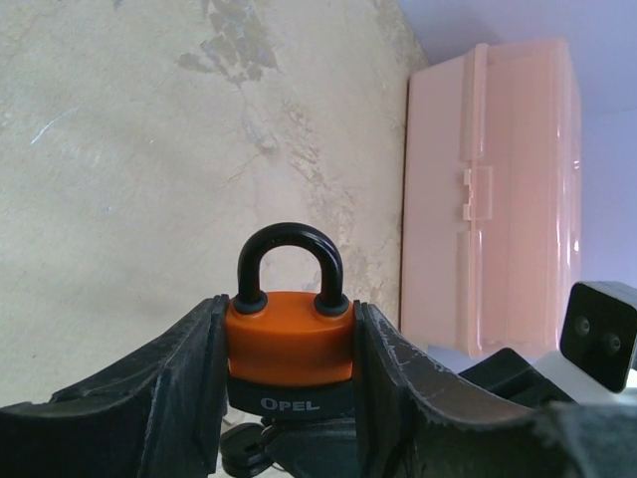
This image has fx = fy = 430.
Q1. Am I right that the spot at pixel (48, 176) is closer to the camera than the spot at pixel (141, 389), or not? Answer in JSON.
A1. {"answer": false}

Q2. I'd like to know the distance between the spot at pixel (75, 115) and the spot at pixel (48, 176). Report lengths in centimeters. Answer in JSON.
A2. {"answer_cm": 4.2}

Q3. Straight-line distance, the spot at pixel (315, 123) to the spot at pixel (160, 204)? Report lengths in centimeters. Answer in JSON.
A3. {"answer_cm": 21.3}

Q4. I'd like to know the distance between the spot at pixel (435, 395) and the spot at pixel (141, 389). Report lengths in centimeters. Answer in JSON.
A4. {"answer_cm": 5.1}

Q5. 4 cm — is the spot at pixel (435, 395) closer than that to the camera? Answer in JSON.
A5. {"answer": false}

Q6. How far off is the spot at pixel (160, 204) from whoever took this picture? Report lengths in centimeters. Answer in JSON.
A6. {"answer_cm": 30.7}

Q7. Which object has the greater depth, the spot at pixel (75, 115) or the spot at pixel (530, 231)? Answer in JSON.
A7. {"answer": "spot at pixel (530, 231)"}

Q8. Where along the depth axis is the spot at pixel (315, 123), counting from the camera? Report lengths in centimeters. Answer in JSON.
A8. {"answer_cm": 46.0}

